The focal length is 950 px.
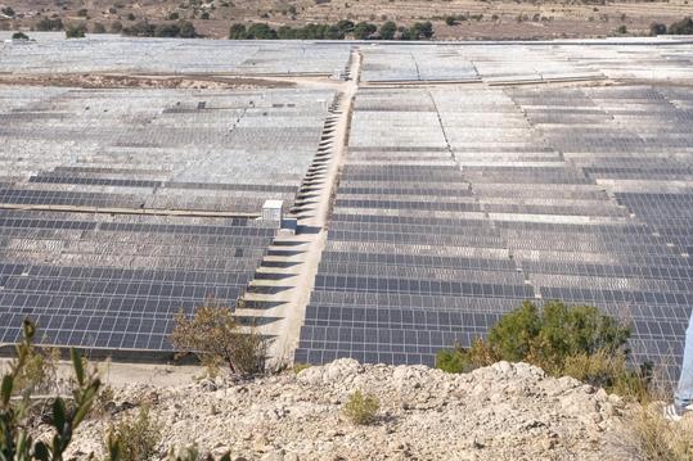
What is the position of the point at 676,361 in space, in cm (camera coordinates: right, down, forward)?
(605, 240, 1734)

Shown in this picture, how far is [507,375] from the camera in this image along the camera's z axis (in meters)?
9.70

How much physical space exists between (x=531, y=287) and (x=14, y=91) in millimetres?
34497

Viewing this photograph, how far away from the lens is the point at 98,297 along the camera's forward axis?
2014 cm

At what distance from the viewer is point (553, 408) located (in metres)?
8.47

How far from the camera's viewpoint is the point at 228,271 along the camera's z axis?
21544mm

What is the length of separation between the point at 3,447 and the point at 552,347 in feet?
37.3

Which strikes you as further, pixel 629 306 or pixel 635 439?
pixel 629 306

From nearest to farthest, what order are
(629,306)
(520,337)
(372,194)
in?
1. (520,337)
2. (629,306)
3. (372,194)

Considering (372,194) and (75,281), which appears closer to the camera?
(75,281)

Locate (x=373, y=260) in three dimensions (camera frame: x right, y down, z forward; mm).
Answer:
(644, 696, 22496)

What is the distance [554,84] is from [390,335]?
3670cm

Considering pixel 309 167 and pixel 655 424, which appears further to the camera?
pixel 309 167

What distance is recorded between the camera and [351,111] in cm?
4294

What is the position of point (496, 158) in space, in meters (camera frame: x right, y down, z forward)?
(5.13, -2.45, 32.40)

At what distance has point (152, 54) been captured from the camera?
66.6 meters

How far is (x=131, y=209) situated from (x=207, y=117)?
48.8 feet

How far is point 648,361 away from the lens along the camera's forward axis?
15.8 metres

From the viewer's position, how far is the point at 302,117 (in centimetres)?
4053

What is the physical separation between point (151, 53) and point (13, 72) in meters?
13.3

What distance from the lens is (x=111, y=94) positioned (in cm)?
4634

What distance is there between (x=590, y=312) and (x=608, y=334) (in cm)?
106

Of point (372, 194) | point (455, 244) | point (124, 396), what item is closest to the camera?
point (124, 396)
